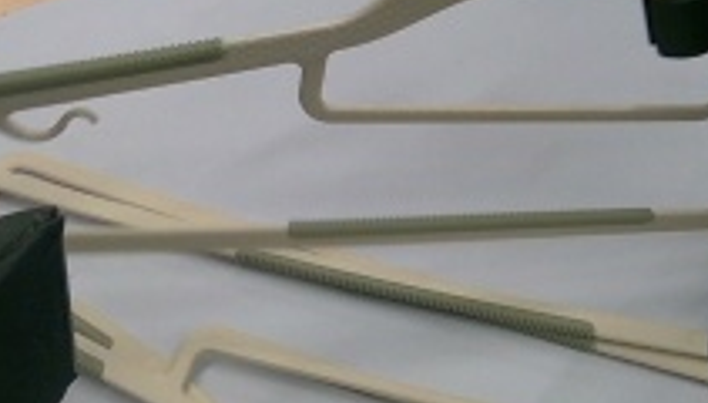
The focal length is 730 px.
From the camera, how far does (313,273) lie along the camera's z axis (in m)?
0.310

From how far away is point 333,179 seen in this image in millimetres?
361

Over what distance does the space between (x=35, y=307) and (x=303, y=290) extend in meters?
0.225

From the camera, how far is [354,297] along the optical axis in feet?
1.007

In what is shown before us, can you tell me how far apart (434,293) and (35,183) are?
19.2cm

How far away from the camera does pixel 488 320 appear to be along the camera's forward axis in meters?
0.305

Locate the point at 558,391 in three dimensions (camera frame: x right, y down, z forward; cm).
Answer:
(7.8, 7.2, 28.3)

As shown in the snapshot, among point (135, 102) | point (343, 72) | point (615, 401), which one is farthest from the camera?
point (343, 72)

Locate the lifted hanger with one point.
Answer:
(411, 68)

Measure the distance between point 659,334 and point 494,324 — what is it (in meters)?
0.068

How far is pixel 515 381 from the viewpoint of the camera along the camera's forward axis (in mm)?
284

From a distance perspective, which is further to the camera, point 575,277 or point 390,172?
point 390,172

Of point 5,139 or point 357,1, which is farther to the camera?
point 357,1

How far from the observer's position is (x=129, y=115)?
1.248 ft

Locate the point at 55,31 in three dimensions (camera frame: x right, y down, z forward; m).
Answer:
(-0.183, -0.104, 0.435)

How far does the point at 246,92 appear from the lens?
1.344ft

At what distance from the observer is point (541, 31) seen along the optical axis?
1.633 feet

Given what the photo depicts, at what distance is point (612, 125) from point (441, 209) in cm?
13.5
